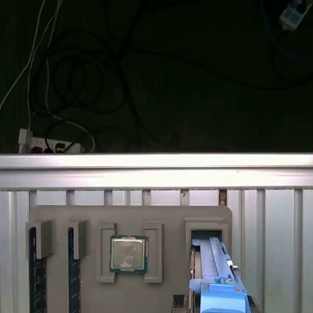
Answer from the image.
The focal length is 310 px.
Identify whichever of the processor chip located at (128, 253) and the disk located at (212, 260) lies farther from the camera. The more distant is the processor chip.
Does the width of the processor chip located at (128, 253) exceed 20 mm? Yes.
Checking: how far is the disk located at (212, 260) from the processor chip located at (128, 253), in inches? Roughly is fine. About 5 in apart.
